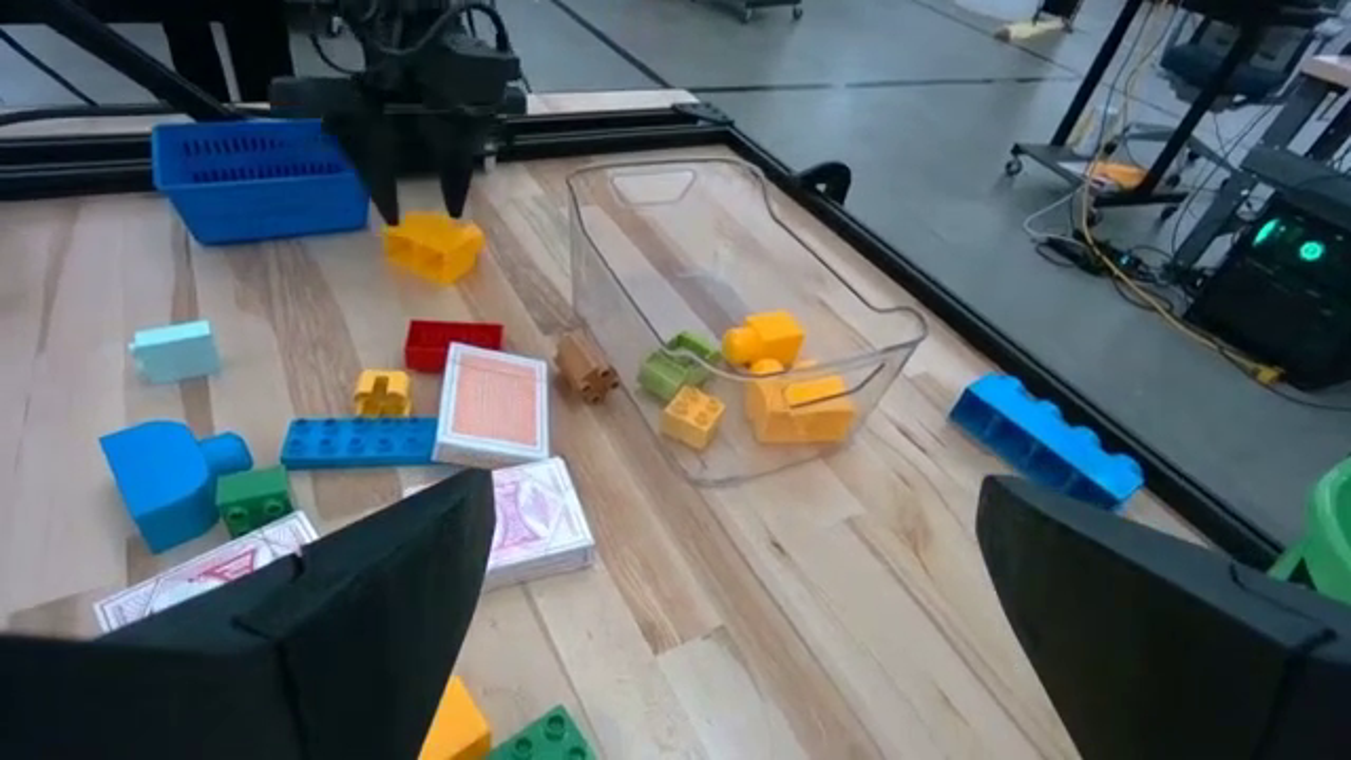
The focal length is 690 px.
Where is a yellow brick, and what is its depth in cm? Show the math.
Pixel: (691, 414)
Endpoints: (668, 405), (714, 428)
Size in pixels = √((714 − 668)² + (428 − 405)²) = 51 px
True size ≈ 3.2 cm
Depth = focal length × true size / size in pixels = 690 × 3.2 / 51 = 43.3 cm
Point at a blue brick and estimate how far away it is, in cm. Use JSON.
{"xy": [1052, 450], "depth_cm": 48.6}
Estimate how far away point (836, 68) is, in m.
4.357
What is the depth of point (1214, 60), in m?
2.942
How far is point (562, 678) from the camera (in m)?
0.338
